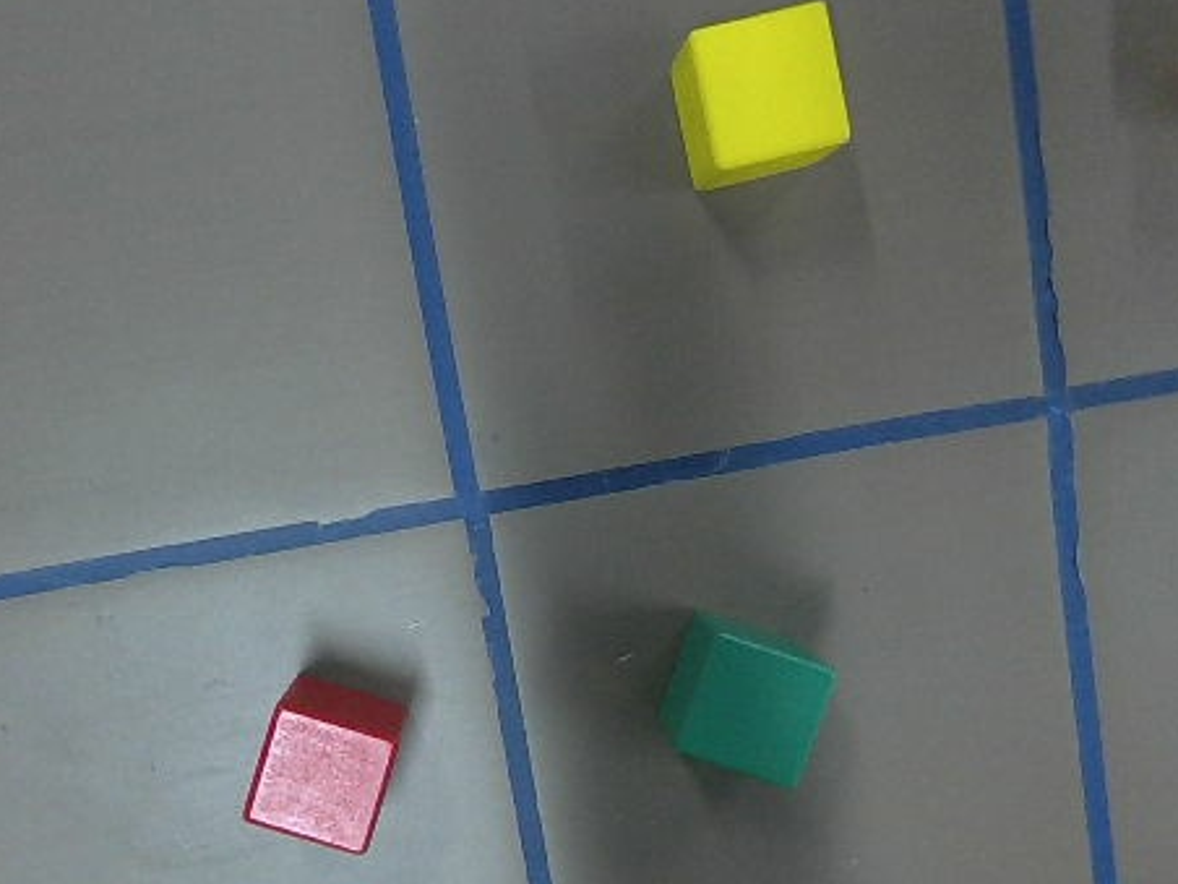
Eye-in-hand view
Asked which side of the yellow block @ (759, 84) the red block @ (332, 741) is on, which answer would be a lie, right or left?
right

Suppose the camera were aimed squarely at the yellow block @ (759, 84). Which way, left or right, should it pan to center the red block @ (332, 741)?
left

